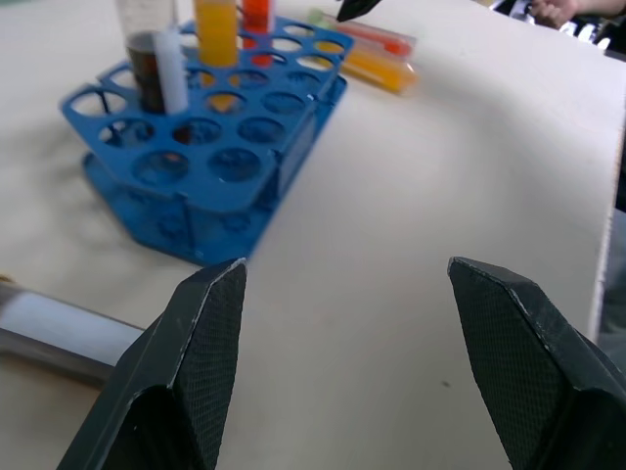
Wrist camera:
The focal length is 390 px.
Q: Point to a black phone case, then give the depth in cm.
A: Not in this picture
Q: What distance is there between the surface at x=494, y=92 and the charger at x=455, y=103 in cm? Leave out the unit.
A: Not in frame
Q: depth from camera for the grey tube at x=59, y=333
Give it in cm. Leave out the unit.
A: 15.5
